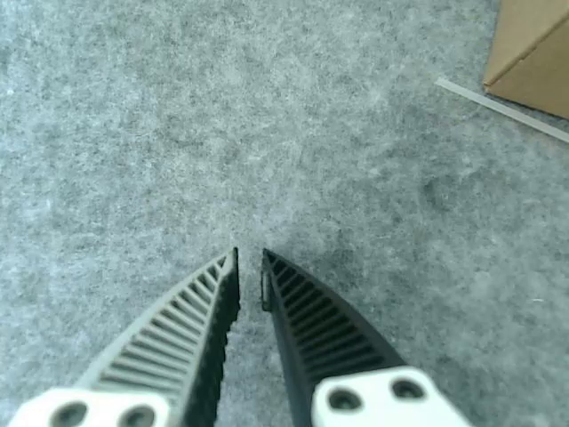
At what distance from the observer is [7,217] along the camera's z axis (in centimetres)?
13.9

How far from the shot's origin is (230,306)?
0.12 m

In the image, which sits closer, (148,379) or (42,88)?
(148,379)

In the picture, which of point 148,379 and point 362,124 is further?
point 362,124

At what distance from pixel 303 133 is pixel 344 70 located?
0.03 m

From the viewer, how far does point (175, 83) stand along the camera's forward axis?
0.15 meters

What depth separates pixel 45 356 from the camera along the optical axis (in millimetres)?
132

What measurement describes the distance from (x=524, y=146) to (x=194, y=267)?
13.2 centimetres

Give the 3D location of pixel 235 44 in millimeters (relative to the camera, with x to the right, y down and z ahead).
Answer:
(-19, -67, 155)

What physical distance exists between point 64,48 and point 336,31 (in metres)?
0.10

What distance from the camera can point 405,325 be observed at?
0.14 meters

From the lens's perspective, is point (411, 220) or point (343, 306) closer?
point (343, 306)

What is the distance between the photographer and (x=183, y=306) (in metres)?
0.10

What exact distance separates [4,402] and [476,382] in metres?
0.16

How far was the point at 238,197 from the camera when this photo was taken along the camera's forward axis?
14.4cm

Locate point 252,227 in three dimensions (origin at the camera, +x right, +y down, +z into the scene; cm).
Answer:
(-1.1, 0.3, 14.2)

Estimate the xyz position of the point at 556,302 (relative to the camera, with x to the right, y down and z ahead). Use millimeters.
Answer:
(98, 30, 143)

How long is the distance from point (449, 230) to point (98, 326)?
0.13 metres

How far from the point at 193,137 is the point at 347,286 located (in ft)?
0.26

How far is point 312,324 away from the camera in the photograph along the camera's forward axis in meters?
0.10

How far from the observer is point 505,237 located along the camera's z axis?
0.480 feet
